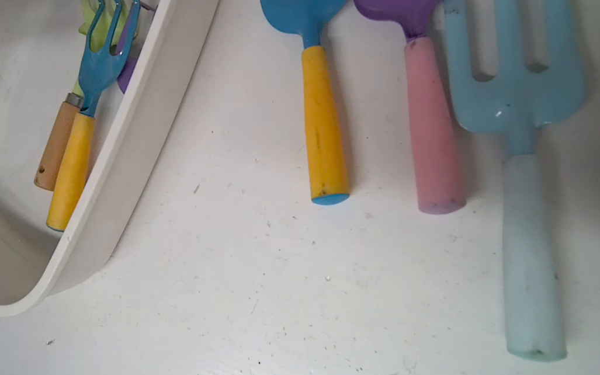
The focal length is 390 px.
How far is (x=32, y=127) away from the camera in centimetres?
36.8

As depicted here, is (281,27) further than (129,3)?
No

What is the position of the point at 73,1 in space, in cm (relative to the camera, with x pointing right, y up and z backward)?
(-23.3, 17.8, -37.9)

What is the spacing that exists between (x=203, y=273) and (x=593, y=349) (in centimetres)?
23.7

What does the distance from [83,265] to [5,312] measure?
61 mm

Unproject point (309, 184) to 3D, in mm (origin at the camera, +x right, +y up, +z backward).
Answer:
(4, 1, -273)

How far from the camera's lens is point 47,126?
0.365 meters

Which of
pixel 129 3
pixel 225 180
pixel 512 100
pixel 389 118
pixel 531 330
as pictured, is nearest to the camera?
pixel 531 330

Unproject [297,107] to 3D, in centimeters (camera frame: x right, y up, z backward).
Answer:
(-0.5, 5.4, -29.9)

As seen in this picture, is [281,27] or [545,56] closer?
[545,56]

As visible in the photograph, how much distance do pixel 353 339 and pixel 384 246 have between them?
6.0cm

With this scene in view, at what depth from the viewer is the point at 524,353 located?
22.3 cm

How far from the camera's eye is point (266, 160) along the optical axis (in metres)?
0.299

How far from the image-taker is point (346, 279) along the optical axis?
0.271 m

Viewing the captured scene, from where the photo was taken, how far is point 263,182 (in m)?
0.297

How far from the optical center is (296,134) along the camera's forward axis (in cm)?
29.6

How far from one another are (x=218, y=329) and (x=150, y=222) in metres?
0.102

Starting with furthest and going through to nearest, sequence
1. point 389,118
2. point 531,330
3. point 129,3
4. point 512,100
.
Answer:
point 129,3 > point 389,118 > point 512,100 > point 531,330

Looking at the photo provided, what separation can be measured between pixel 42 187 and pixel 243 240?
0.681 feet

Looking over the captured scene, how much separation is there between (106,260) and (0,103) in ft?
0.675

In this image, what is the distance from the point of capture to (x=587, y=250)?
24.3 centimetres

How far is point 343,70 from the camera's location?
295 mm
